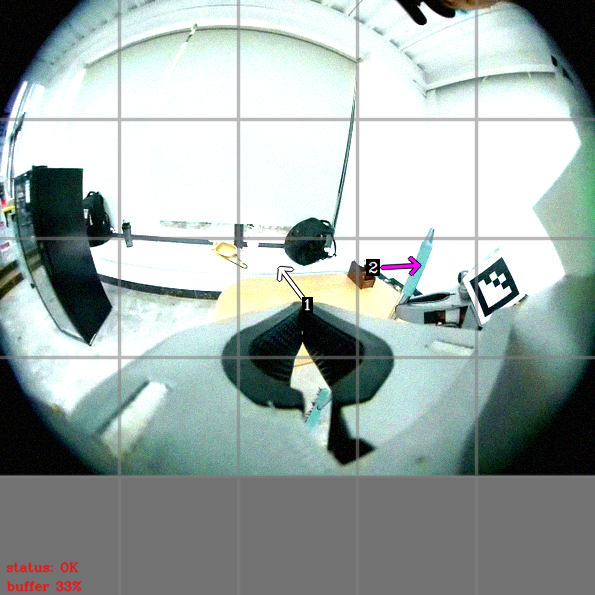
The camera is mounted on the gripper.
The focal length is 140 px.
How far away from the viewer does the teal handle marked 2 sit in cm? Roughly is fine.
19
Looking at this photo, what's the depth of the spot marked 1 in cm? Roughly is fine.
110
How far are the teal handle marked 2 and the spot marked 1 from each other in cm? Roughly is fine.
100
